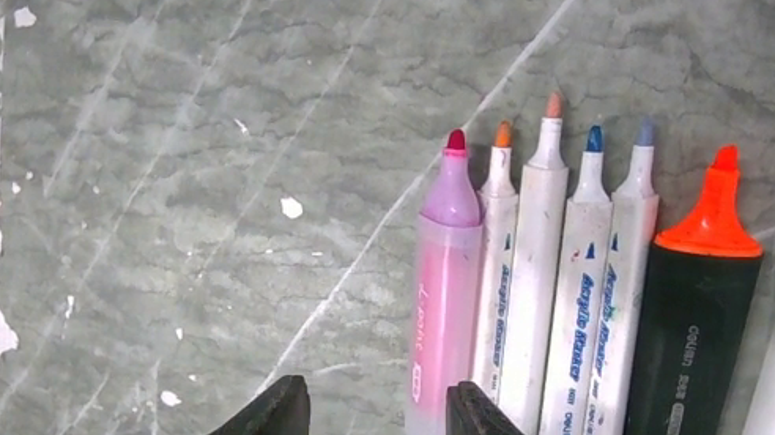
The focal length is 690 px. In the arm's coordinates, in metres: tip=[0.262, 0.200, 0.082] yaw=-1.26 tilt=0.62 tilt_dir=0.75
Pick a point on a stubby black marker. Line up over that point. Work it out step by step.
Stubby black marker: at (703, 262)
Spot straight below the gripper: (440, 317)
Error right in the picture ≈ 0.070 m
Error up in the picture ≈ 0.021 m
Picture right, in the arm's axes = (cos(yaw), sin(yaw)) = (cos(-1.26), sin(-1.26)) = (0.306, -0.952)
Picture up, in the arm's axes = (-sin(yaw), cos(yaw)) = (0.952, 0.306)
Move = error right × picture right + error up × picture up = 0.070 × (0.306, -0.952) + 0.021 × (0.952, 0.306) = (0.041, -0.060) m
Goal = tip + move = (0.262, 0.200) + (0.041, -0.060) = (0.303, 0.140) m
Distance to move = √(0.041² + (-0.060)²) = 0.073 m
Already lined up (within 0.02 m)? 0.073 ≥ 0.02, so no
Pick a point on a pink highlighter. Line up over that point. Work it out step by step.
Pink highlighter: at (448, 218)
Spot straight below the gripper: (440, 317)
Error right in the picture ≈ 0.002 m
Error up in the picture ≈ 0.030 m
Picture right, in the arm's axes = (cos(yaw), sin(yaw)) = (cos(-1.26), sin(-1.26)) = (0.306, -0.952)
Picture up, in the arm's axes = (-sin(yaw), cos(yaw)) = (0.952, 0.306)
Move = error right × picture right + error up × picture up = 0.002 × (0.306, -0.952) + 0.030 × (0.952, 0.306) = (0.029, 0.007) m
Goal = tip + move = (0.262, 0.200) + (0.029, 0.007) = (0.291, 0.207) m
Distance to move = √(0.029² + 0.007²) = 0.030 m
Already lined up (within 0.02 m)? 0.030 ≥ 0.02, so no
